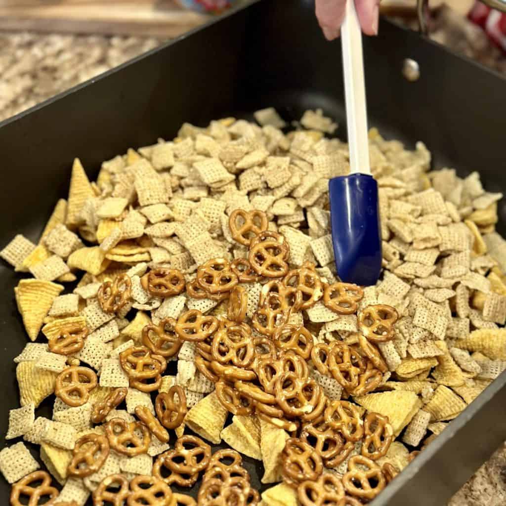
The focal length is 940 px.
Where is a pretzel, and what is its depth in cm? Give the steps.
Location: (300, 462)
Edge pixels: (293, 438), (305, 480)
Apparent span = sqrt((305 - 293)^2 + (480 - 438)^2) = 44 px
Actual span: about 3.5 cm
Distance = focal length * actual span / apparent span = 940 * 3.5 / 44 = 74.8 cm
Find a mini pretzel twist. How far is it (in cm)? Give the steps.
Location: (376, 436)
Edge pixels: (374, 460), (379, 414)
Apparent span = sqrt((379 - 374)^2 + (460 - 414)^2) = 46 px
Actual span: about 3.7 cm
Distance = focal length * actual span / apparent span = 940 * 3.7 / 46 = 75.6 cm
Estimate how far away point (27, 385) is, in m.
0.803
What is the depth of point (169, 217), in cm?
88.8
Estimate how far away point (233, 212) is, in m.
0.865
